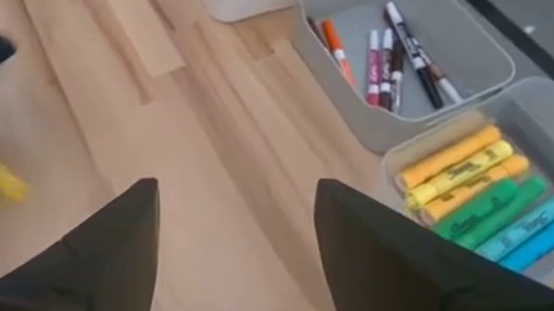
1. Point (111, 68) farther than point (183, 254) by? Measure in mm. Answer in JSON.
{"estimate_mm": 76}
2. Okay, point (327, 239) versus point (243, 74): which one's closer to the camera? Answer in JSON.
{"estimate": "point (327, 239)"}
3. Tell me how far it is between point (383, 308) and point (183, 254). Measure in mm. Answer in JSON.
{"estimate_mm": 369}
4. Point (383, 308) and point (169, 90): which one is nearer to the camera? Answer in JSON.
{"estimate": "point (383, 308)"}
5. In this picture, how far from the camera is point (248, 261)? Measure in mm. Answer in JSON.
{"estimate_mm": 438}
